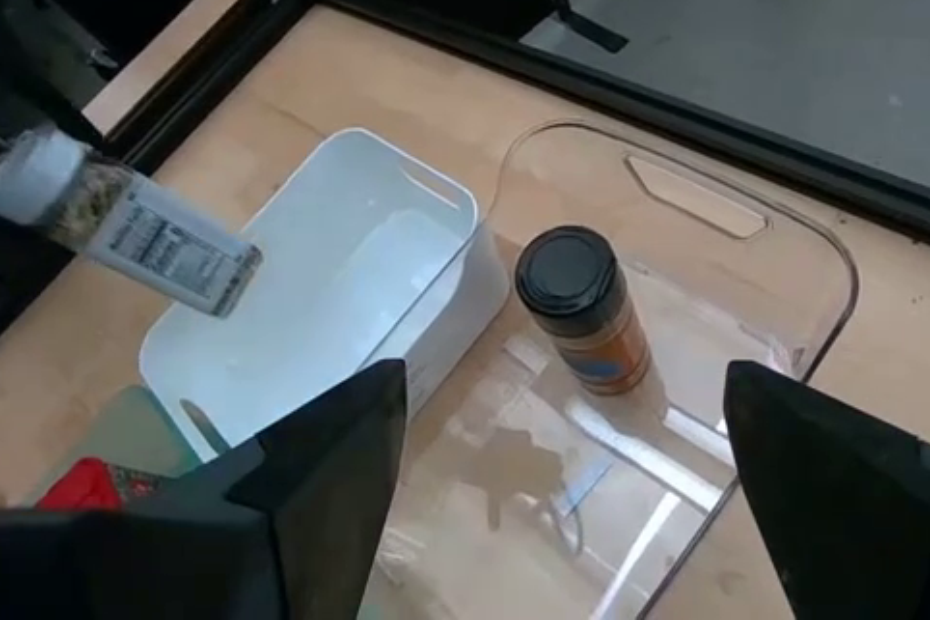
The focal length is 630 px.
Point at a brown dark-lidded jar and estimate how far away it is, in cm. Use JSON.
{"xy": [579, 313], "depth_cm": 26.0}
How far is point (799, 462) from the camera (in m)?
0.082
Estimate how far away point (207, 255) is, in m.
0.306
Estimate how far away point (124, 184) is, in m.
0.272
